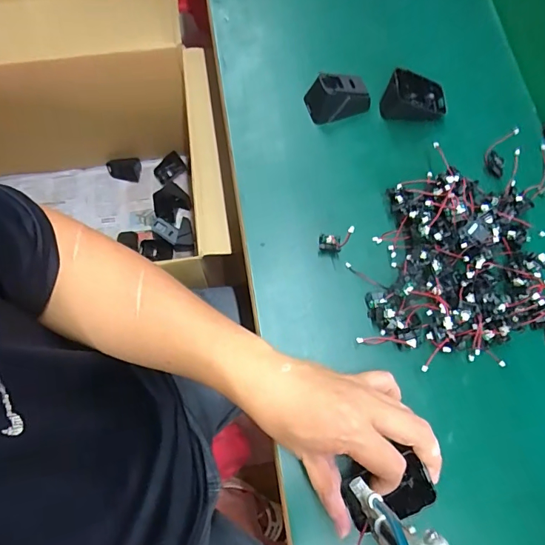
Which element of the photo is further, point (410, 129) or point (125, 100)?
point (125, 100)

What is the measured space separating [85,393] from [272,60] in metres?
0.42

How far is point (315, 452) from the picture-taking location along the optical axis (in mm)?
321

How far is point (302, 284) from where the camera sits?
1.384ft

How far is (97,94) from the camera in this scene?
691mm

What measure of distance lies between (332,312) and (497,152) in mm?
248

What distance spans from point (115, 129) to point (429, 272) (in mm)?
642

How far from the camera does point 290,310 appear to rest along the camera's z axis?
411mm

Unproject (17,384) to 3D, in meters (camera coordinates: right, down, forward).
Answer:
(-0.154, 0.068, 0.255)

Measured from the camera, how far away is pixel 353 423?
30.9cm

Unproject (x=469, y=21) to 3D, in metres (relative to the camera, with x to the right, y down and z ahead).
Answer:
(0.234, -0.298, 0.502)

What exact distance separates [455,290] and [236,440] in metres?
0.77

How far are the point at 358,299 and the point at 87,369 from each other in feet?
0.82

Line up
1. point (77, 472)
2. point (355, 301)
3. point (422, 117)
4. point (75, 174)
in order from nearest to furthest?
point (77, 472), point (355, 301), point (422, 117), point (75, 174)

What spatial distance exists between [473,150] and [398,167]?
82 mm

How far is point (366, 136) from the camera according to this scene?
0.47 metres

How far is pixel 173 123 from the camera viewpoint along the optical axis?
0.79m

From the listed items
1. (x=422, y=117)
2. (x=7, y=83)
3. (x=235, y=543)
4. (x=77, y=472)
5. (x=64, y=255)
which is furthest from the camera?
(x=7, y=83)

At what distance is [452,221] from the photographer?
0.41m

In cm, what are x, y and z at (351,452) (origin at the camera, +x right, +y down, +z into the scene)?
(5.8, 13.2, 31.0)

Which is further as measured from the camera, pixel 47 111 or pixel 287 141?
pixel 47 111

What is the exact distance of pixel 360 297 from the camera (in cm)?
41.1

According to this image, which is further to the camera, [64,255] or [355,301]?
[355,301]
